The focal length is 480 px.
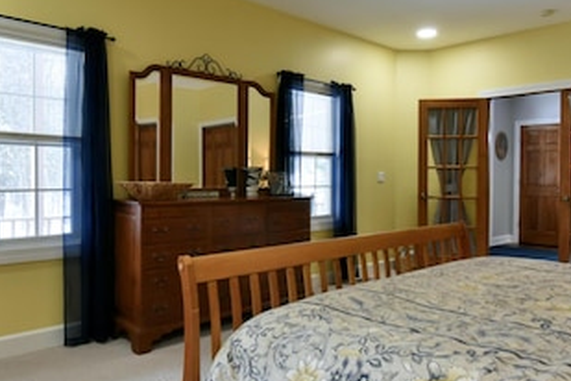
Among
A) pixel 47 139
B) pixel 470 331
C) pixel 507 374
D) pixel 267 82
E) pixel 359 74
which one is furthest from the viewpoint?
pixel 359 74

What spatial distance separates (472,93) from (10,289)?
481 cm

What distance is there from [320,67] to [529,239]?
4812 millimetres

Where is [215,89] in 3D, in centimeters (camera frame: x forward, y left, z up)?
(405, 59, 85)

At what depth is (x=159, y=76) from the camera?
367cm

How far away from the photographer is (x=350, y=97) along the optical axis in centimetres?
508

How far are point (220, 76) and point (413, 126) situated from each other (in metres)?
2.75

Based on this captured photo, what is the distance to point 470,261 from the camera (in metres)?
2.49

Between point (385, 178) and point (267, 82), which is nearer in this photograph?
point (267, 82)

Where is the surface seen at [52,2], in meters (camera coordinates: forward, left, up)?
(3.21, 1.55, 1.25)

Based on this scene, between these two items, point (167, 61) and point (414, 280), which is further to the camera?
point (167, 61)

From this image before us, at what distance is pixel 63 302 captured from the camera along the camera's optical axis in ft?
10.9

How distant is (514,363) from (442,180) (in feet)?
15.1

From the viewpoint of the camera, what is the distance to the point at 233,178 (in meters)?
4.06

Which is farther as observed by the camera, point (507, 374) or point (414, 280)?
point (414, 280)

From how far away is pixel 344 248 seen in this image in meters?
2.15

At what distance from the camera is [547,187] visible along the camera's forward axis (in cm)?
744

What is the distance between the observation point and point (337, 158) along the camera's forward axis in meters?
5.06

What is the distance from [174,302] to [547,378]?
2.69 meters

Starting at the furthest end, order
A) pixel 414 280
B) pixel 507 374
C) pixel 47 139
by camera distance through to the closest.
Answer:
pixel 47 139
pixel 414 280
pixel 507 374

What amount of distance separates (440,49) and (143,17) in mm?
3597

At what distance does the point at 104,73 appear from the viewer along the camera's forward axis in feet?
10.9

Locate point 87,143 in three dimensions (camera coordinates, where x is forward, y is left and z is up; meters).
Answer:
(3.29, 1.34, 0.32)
